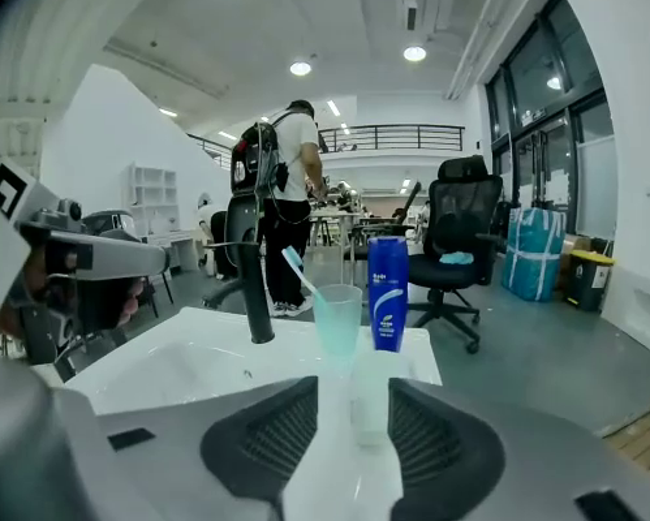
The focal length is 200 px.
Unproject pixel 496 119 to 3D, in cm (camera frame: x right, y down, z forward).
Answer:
(365.1, -333.5, 290.7)

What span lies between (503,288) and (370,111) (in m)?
5.42

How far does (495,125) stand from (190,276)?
672.6 cm

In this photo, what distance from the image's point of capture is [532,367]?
0.59 meters

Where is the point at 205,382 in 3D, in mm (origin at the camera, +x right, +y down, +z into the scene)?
(-194, 183, 257)

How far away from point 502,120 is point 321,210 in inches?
187.54

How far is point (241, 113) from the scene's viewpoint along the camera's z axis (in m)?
5.34

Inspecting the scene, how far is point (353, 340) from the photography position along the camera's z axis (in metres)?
0.28

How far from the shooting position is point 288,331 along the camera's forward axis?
1.193 ft

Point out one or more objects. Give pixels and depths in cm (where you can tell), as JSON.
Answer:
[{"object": "black faucet", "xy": [253, 291], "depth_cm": 32.0}, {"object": "translucent teal cup", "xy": [335, 315], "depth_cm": 26.4}, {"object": "toothbrush", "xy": [295, 263], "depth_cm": 28.8}, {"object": "white washbasin", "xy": [154, 375]}, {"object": "small pale translucent container", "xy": [370, 397], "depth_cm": 18.5}, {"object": "blue shampoo bottle", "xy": [387, 279], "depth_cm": 24.2}]

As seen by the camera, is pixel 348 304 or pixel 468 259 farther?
pixel 468 259

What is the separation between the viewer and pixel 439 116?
4121mm

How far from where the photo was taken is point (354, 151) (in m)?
4.81

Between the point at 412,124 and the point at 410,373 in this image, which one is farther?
the point at 412,124

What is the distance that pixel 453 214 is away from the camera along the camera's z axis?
109.2 cm

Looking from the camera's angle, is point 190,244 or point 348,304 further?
point 190,244

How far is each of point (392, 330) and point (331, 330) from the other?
0.09 m

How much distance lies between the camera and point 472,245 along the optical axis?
0.98 meters
